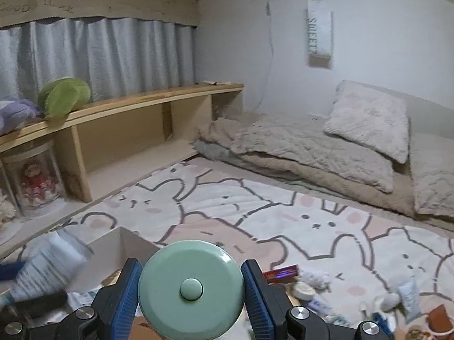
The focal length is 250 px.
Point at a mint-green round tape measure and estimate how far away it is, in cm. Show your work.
Position in the image: (190, 285)
Edge pixels: (138, 291), (244, 291)
Size in the image = 244 − 138 = 106 px
True size ≈ 4.5 cm
Distance from the camera = focal length × true size / size in the image = 250 × 4.5 / 106 = 10.6 cm
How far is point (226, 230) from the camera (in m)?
0.669
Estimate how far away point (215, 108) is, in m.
1.439
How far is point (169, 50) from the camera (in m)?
1.170
